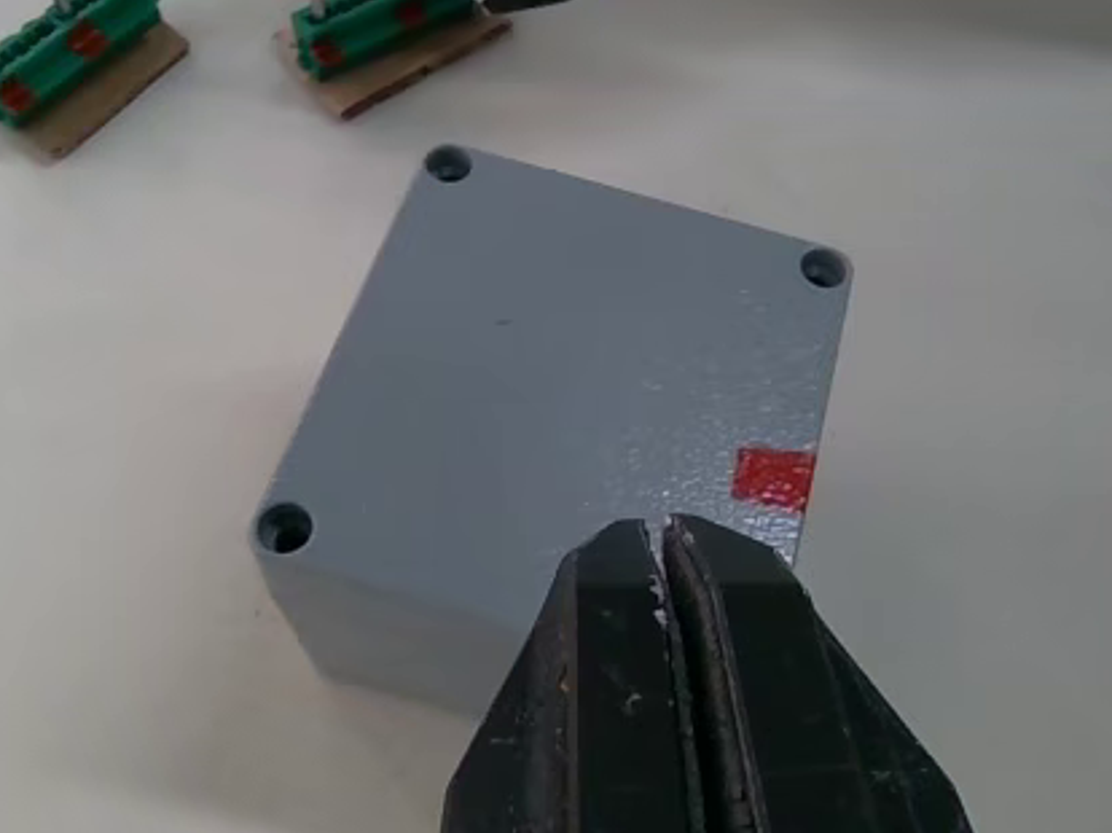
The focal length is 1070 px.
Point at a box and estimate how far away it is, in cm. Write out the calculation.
Position in the image: (560, 420)
Opposite edges: (315, 389), (802, 523)
Span in the image = sqrt((802 - 315)^2 + (523 - 389)^2) = 505 px
Real span ≈ 6.9 cm
Depth = focal length * real span / span in the image = 1070 * 6.9 / 505 = 14.6 cm
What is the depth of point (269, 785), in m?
0.181
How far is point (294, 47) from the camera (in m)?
0.250
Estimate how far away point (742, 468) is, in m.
0.148
